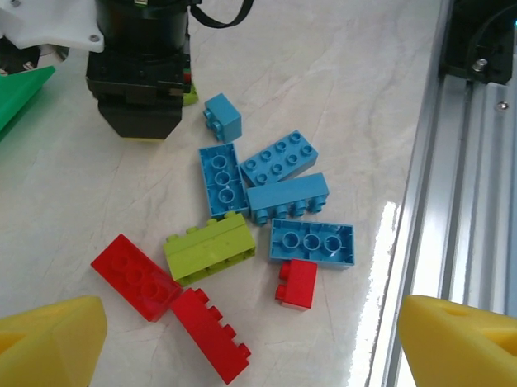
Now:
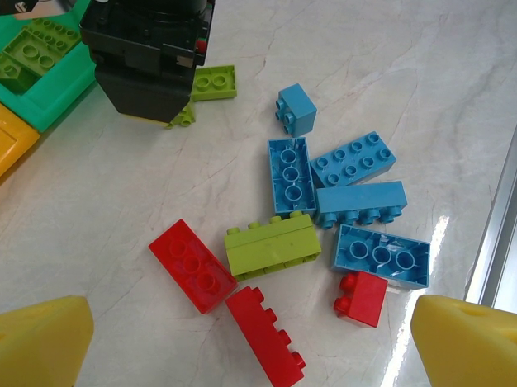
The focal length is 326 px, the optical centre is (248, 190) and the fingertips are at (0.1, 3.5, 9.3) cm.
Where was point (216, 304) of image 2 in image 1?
[162, 311]
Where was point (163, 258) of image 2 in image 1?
[107, 274]
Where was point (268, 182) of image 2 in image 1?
[203, 188]
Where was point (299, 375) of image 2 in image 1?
[245, 363]
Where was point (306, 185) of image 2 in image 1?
[238, 186]
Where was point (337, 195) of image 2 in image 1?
[265, 192]
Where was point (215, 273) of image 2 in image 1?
[159, 281]
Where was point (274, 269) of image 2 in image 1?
[217, 269]
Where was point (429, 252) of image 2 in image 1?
[352, 233]
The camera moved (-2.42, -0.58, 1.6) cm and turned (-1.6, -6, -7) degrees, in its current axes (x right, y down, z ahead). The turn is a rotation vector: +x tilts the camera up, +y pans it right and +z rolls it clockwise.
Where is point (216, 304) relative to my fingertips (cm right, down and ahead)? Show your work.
Same point in image 1: (162, 311)
Lens distortion: small
With the camera's turn undone = (162, 311) rotated by (1.6, 6, 7) degrees = (185, 289)
Parallax in x = 185 - 216 = -31 px
Pixels from centre = 185 - 248 = -63 px
Depth = (focal length * move right - pixels from centre * move ahead) / parallax = (326 * (-2.42) - (-63) * 1.6) / (-31) = (-788.92 - (-100.8)) / (-31) = -688.12 / (-31) = 22.2 cm
Right of the camera = (x - centre x) * depth / focal length = (216 - 248) * 22.2 / 326 = -2.2 cm
Down from the camera = (y - centre y) * depth / focal length = (304 - 190) * 22.2 / 326 = 7.8 cm
Offset = (right, down, depth) - fingertips = (-2.2, 7.8, 22.2) - (0.1, 3.5, 9.3) = (-2.3, 4.3, 12.9) cm
Between the fingers? no
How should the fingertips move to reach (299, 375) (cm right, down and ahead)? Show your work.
Same point in image 1: (245, 363)
Lens distortion: small
With the camera's turn undone = (245, 363) rotated by (1.6, 6, 7) degrees = (259, 352)
Parallax in x = 259 - 299 = -40 px
Pixels from centre = 259 - 248 = 11 px
Depth = (focal length * move right - pixels from centre * move ahead) / parallax = (326 * (-2.42) - 11 * 1.6) / (-40) = (-788.92 - 17.6) / (-40) = -806.52 / (-40) = 20.2 cm
Right of the camera = (x - centre x) * depth / focal length = (299 - 248) * 20.2 / 326 = 3.2 cm
Down from the camera = (y - centre y) * depth / focal length = (375 - 190) * 20.2 / 326 = 11.5 cm
Offset = (right, down, depth) - fingertips = (3.2, 11.5, 20.2) - (0.1, 3.5, 9.3) = (3.1, 8.0, 10.9) cm
Between the fingers? no
